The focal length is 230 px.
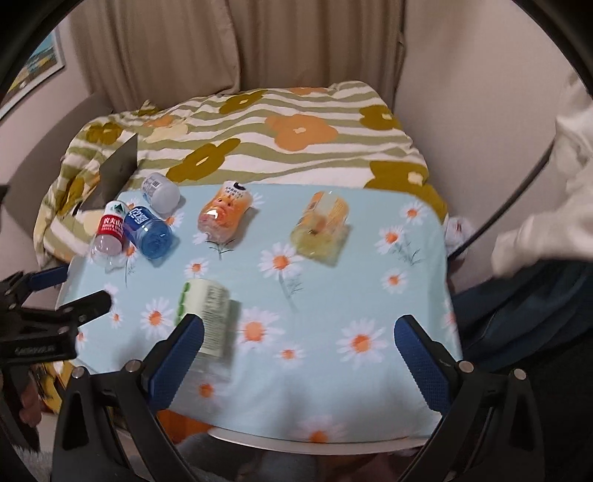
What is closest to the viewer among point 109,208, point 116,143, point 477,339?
point 477,339

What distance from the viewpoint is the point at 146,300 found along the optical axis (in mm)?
291

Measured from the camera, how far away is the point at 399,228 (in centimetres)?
34.7

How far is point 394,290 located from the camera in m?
0.29

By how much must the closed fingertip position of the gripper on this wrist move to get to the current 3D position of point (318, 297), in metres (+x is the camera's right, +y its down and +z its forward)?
(0.026, 0.023, 0.163)

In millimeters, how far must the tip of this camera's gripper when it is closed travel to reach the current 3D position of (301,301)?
163

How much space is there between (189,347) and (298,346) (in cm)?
18.9

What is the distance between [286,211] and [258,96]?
97.1cm

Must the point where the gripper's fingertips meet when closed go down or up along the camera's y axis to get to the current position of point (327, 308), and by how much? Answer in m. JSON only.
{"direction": "down", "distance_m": 0.036}

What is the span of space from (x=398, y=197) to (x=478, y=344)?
0.29 metres

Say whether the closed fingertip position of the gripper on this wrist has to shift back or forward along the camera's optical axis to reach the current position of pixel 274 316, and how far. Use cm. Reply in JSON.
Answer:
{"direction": "forward", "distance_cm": 15.1}

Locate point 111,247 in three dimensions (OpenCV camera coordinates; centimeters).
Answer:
(-32.7, -0.8, 30.1)

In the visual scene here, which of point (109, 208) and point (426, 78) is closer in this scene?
point (109, 208)

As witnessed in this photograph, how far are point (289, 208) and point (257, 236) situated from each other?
0.07 meters

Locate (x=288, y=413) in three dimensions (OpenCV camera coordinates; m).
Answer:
(-0.010, 0.186, 0.215)

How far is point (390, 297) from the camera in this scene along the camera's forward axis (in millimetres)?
287

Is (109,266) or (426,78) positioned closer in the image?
(109,266)

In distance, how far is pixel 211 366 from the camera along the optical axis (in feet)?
0.81

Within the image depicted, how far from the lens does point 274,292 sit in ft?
0.98

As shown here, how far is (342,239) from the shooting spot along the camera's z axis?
338mm

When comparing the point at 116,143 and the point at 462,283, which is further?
the point at 116,143

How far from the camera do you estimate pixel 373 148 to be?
0.71 m

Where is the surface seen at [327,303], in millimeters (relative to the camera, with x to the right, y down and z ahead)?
(39, 66, 287)

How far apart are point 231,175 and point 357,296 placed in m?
0.55

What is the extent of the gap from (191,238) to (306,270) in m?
0.20

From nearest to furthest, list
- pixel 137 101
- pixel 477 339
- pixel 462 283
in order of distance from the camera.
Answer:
pixel 477 339, pixel 462 283, pixel 137 101

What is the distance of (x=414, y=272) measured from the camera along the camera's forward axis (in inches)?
11.97
